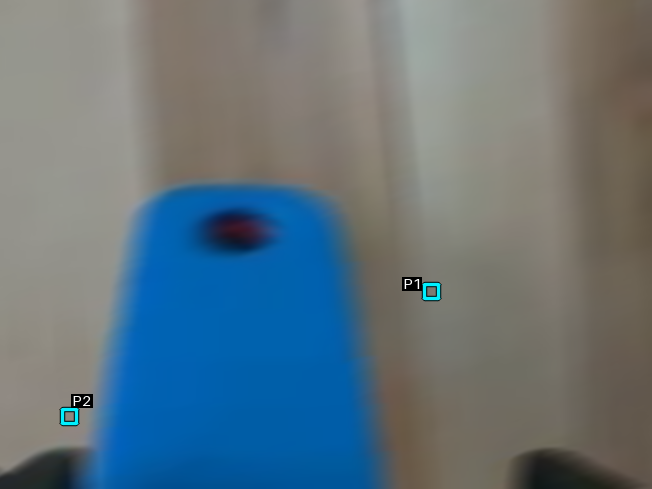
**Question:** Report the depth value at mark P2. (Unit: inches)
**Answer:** 6.4

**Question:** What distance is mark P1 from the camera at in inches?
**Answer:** 6.7

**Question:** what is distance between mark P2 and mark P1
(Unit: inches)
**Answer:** 2.6

